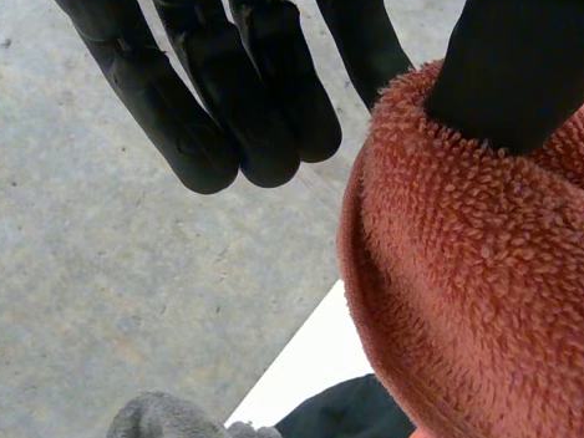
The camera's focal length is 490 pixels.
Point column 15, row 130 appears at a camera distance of 57.2 cm.
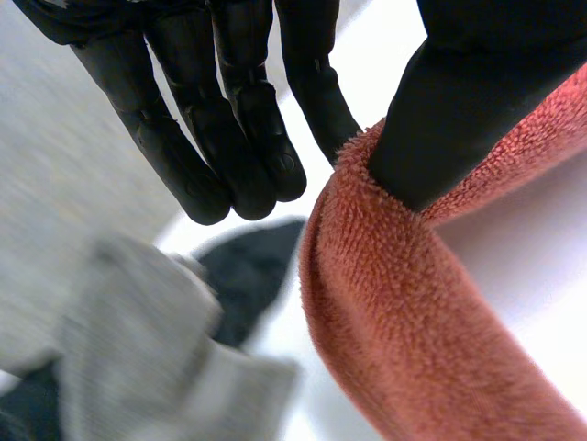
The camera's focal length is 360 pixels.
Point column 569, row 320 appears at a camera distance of 25.7 cm.
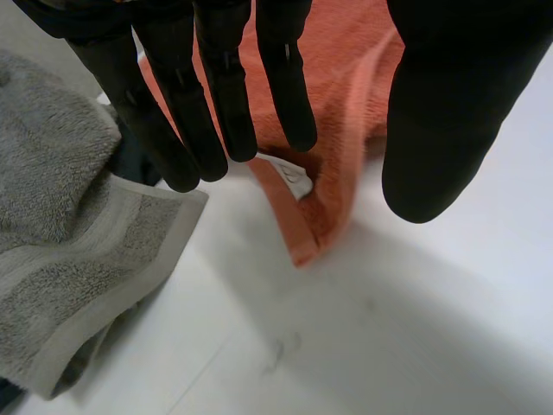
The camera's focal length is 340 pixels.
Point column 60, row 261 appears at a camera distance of 22.5 cm.
